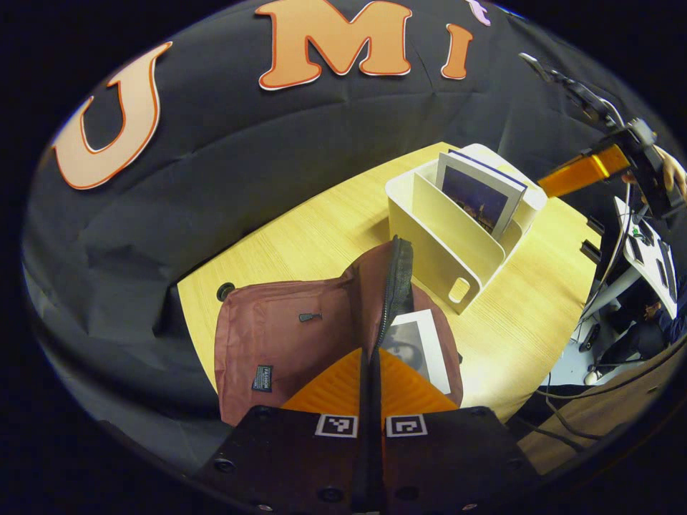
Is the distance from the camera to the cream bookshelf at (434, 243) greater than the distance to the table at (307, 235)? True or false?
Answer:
False
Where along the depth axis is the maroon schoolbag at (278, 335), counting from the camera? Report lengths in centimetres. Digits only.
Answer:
33.3
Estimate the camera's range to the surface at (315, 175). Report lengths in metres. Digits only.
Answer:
0.574
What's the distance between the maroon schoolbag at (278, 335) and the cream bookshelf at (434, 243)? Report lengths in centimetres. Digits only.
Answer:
29.7
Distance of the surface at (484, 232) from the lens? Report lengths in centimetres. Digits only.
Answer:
33.5
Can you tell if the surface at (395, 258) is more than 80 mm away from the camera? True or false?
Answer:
True
